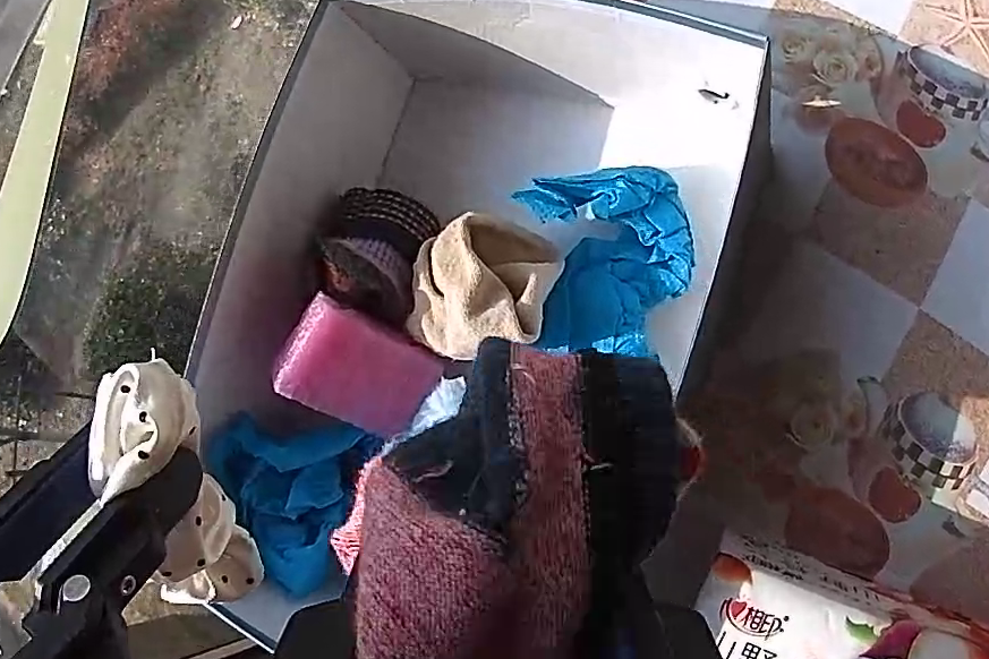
1. If a tool sweeps the crinkled blue glove rightward in the camera image, does the crinkled blue glove get closer to the pink foam block near <356, 367>?
no
2. The arm nudges the dark ribbed roll directly toward the crinkled blue glove. In which image direction does the dark ribbed roll move, right or left?
right
